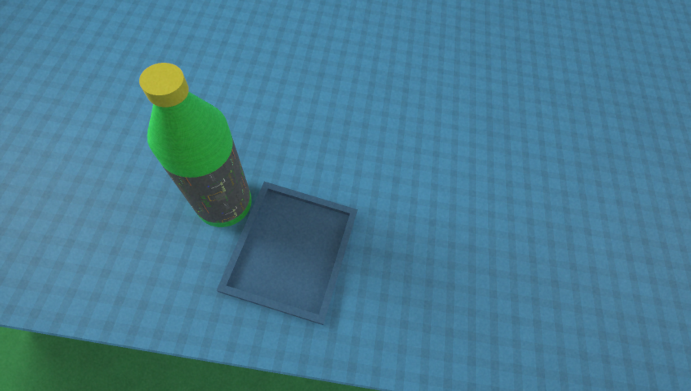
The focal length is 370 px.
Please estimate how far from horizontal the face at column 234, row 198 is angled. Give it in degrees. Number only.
90
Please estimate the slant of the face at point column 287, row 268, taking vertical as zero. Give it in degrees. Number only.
90
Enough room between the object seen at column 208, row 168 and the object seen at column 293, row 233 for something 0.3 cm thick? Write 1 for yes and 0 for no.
1
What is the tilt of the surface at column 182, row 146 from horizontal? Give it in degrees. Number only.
64
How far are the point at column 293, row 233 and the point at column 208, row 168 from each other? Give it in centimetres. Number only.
15.3
